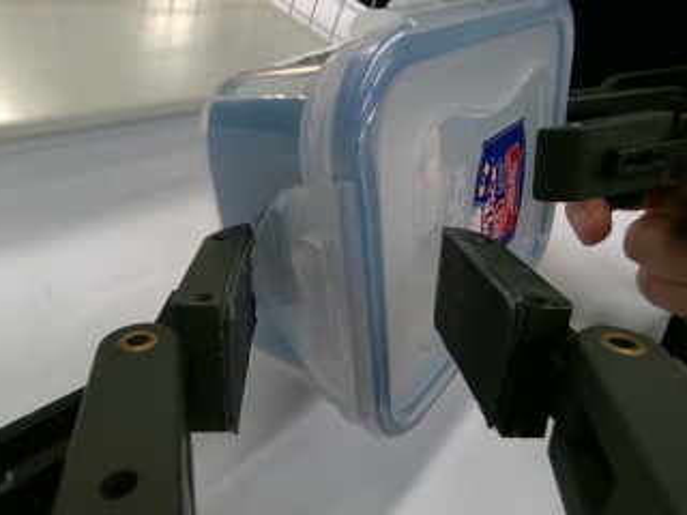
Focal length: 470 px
Question: Quick one: pixel (284, 344) nearer the lens than pixel (106, 325)? Yes or no?
Answer: yes

Question: Compute the depth of pixel (99, 80) in camera coordinates. No need to be exact.
Answer: roughly 239 millimeters

Question: Is it the case that pixel (597, 217) is closer to the camera than pixel (516, 123)? Yes or no?
Answer: no

Question: Who is nearer to the camera, pixel (486, 33) or pixel (162, 162)?
Answer: pixel (486, 33)

Question: Based on this photo, what's the distance between pixel (106, 325) and pixel (284, 344)? No need to be exact.
Answer: roughly 73 millimeters

